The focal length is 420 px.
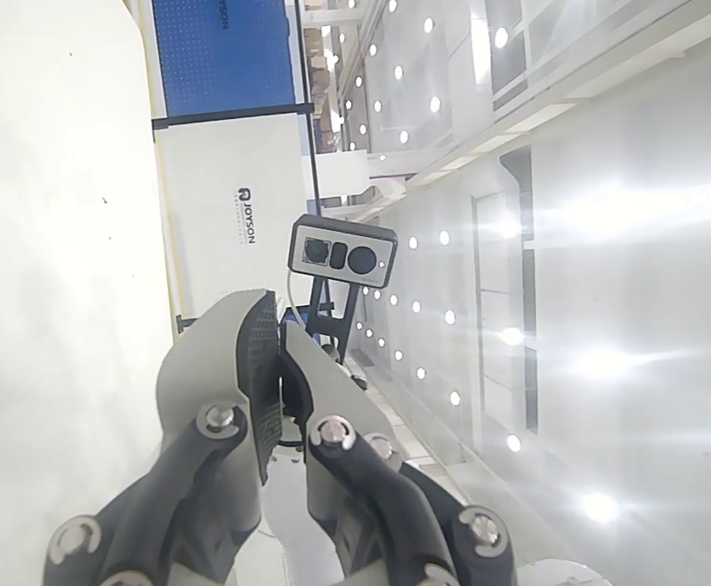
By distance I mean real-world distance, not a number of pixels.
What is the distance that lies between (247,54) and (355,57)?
4.116 metres

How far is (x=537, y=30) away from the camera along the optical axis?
3.612 meters

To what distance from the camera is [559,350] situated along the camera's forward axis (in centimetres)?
373.2

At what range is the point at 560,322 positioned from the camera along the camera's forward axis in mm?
3702

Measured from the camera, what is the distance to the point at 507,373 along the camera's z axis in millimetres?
4507

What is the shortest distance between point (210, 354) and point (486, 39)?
510.7 centimetres

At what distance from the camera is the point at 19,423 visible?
233mm

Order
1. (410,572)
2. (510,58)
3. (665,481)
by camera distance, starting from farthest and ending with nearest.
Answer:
(510,58) > (665,481) > (410,572)

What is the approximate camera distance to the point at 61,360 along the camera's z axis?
29.7cm

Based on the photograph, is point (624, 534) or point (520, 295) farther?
point (520, 295)

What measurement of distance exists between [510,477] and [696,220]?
9.603 ft

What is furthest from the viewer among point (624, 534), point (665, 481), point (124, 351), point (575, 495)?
point (575, 495)

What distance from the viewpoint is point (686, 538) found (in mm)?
2722

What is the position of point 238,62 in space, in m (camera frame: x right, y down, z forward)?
(-0.802, -1.589, 2.898)

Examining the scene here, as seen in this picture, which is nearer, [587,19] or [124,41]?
[124,41]

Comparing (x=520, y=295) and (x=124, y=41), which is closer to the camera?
(x=124, y=41)

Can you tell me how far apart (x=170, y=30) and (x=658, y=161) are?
332.5 cm

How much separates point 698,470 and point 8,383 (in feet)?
11.628

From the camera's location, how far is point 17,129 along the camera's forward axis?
26.8cm

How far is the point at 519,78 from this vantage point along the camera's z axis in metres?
4.040

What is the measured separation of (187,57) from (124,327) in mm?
3059

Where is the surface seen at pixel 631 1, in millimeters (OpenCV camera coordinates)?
(1760, -1859, 2890)

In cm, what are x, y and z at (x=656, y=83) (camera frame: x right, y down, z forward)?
(191.3, -133.3, 291.3)
